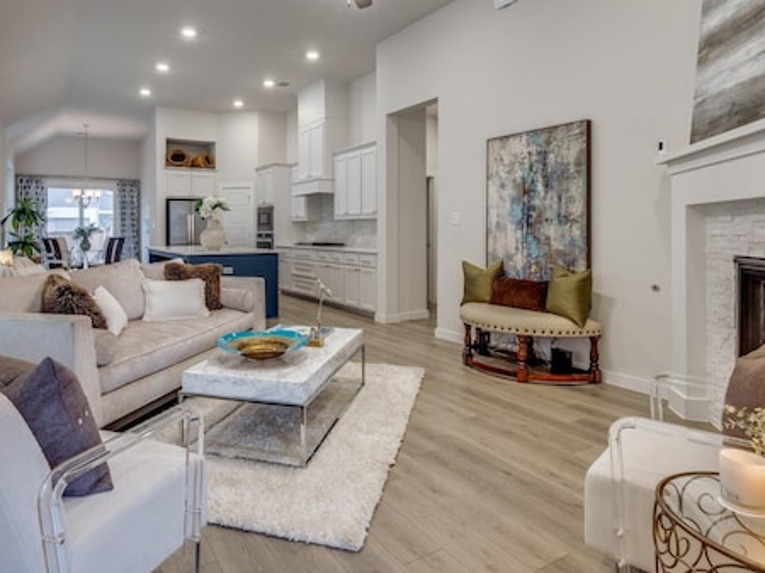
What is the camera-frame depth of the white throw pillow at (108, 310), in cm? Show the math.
Edge pixels: (97, 286), (119, 335)
Real span parallel to the image plane: about 34.7 cm
Span in pixels = sqrt((119 - 97)^2 + (335 - 286)^2) = 54 px
Focal length: about 480 px
Depth = focal length * real span / span in pixels = 480 * 34.7 / 54 = 308.4 cm
